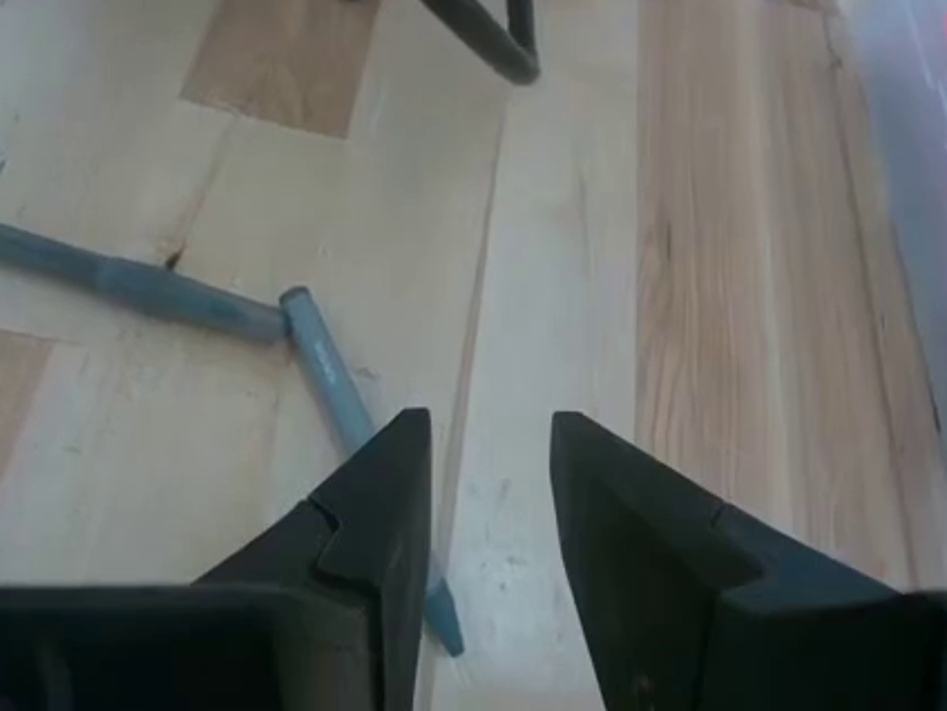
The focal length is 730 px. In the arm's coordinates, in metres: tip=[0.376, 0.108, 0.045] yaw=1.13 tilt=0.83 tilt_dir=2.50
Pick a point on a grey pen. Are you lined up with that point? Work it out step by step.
Grey pen: at (333, 381)
Where the gripper would land if lowered straight down: (411, 512)
Offset right in the image ≈ -0.020 m
Offset up in the image ≈ 0.028 m
Image right, in the arm's axes = (cos(yaw), sin(yaw)) = (cos(1.13), sin(1.13)) = (0.427, 0.904)
Image up, in the arm's axes = (-sin(yaw), cos(yaw)) = (-0.904, 0.427)
Move = offset right * image right + offset up * image up = -0.020 * (0.427, 0.904) + 0.028 * (-0.904, 0.427) = (-0.034, -0.006) m
New position = tip + move = (0.376, 0.108) + (-0.034, -0.006) = (0.342, 0.102) m
Distance to move = sqrt((-0.034)^2 + (-0.006)^2) = 0.035 m
Lined up (within 0.02 m)? 0.035 >= 0.02, so no
